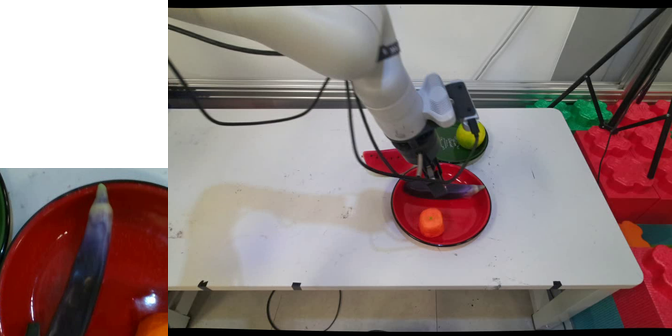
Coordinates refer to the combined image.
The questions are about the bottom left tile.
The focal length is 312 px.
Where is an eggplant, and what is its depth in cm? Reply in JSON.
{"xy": [84, 275], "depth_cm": 30.2}
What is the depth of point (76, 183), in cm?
35.2
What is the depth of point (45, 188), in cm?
36.0
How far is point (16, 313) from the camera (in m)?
0.338
